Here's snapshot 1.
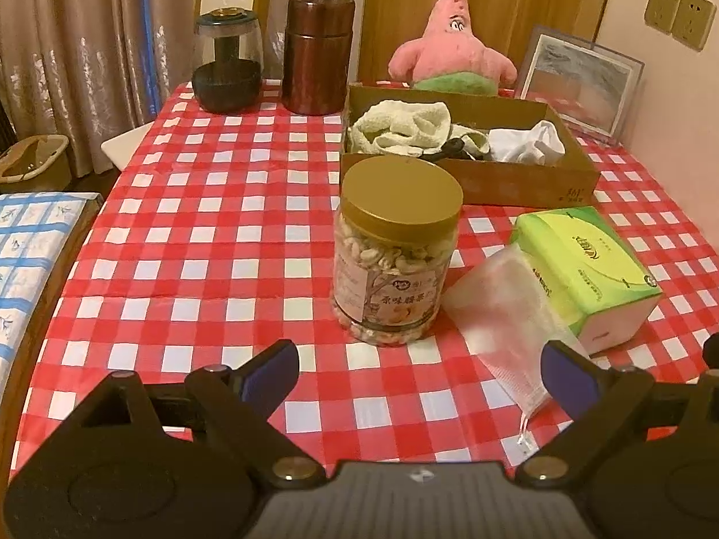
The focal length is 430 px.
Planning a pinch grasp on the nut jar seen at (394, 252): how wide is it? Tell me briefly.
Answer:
Probably around 9.2 centimetres.
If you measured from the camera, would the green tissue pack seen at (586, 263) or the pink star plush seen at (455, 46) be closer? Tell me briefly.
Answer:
I'd say the green tissue pack.
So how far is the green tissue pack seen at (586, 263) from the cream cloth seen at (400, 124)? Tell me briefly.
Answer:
About 28.2 centimetres apart.
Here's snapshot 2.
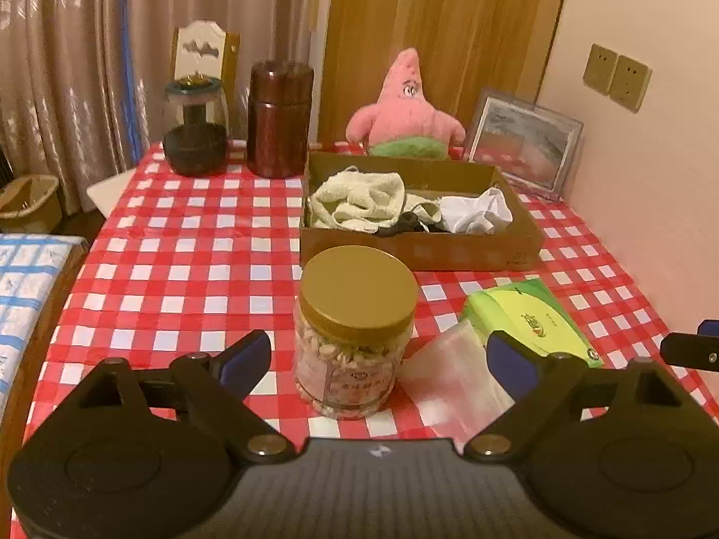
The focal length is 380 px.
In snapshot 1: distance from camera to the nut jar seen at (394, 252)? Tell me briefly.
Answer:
Roughly 30.8 centimetres.
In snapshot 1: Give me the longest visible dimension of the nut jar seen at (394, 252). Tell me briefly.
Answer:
Around 16.2 centimetres long.
